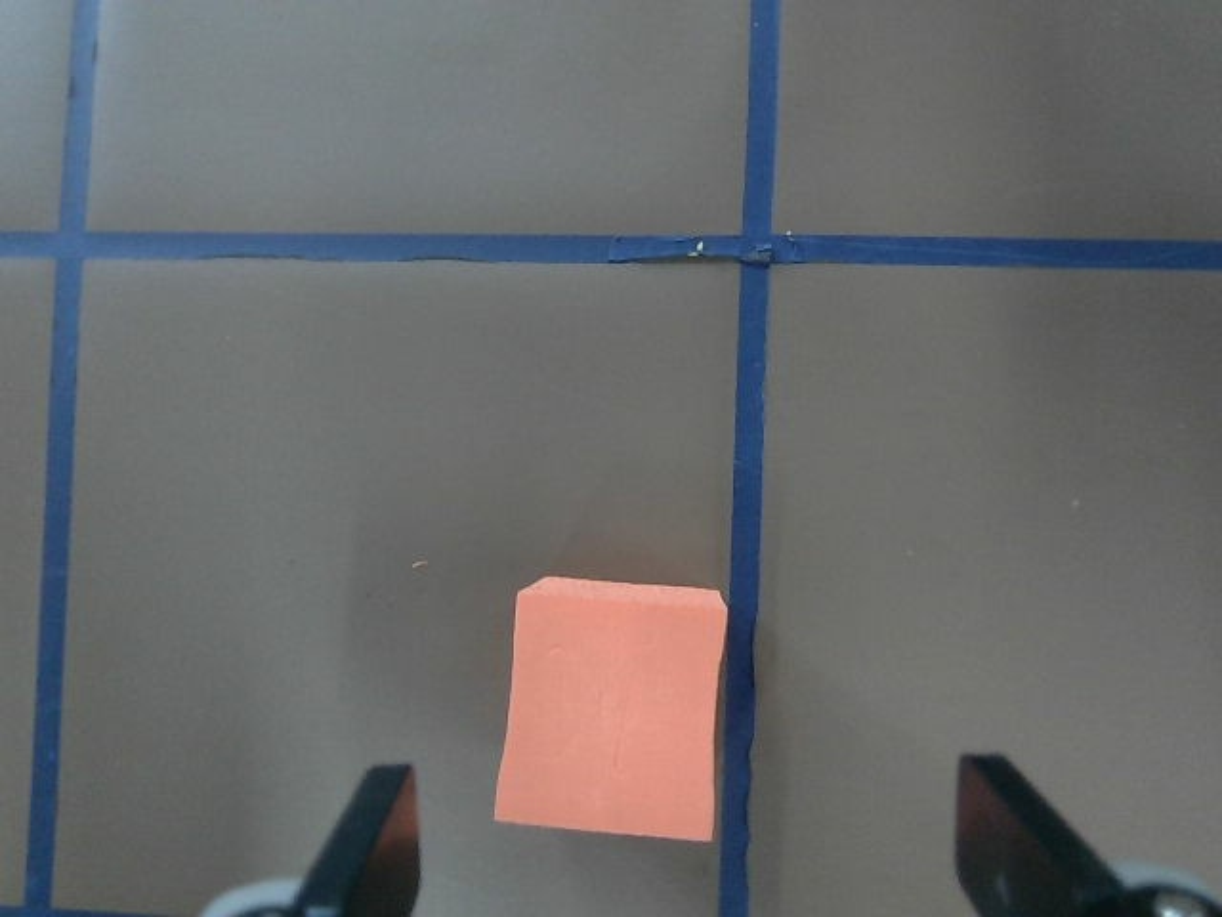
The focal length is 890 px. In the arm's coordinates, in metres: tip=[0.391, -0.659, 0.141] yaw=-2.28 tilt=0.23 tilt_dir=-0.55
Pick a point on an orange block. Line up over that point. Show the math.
Orange block: at (617, 660)
Where the gripper would land: (674, 711)
Gap right in the image ≈ -0.015 m
Gap up in the image ≈ 0.014 m
Image right, in the arm's axes = (cos(yaw), sin(yaw)) = (cos(-2.28), sin(-2.28)) = (-0.651, -0.759)
Image up, in the arm's axes = (-sin(yaw), cos(yaw)) = (0.759, -0.651)
Move = gap right × image right + gap up × image up = -0.015 × (-0.651, -0.759) + 0.014 × (0.759, -0.651) = (0.020, 0.002) m
Goal = tip + move = (0.391, -0.659) + (0.020, 0.002) = (0.411, -0.657) m
Length of the move = √(0.020² + 0.002²) = 0.02010 m
Lined up to begin with (within 0.02 m)? 0.02010 ≥ 0.02, so no
